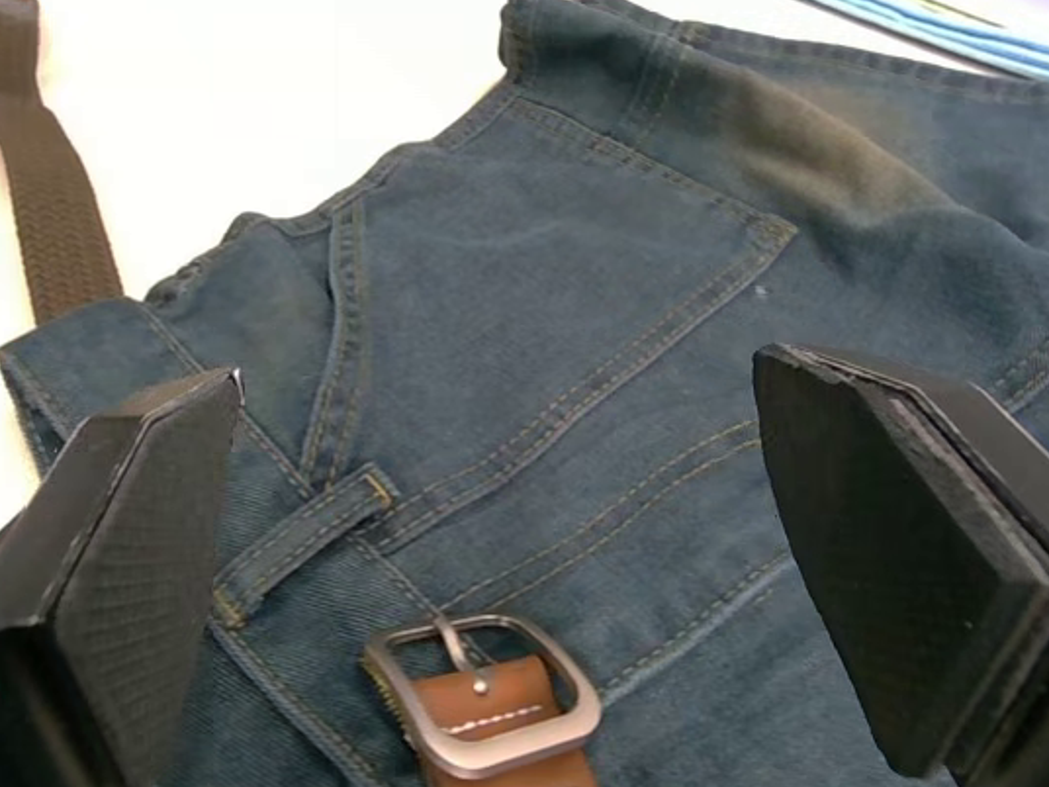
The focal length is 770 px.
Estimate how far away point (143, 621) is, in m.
0.069
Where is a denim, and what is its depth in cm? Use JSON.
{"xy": [492, 349], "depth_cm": 25.0}
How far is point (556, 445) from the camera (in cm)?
22.1
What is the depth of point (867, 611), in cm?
7.3
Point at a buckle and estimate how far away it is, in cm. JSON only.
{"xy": [488, 758], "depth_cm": 13.9}
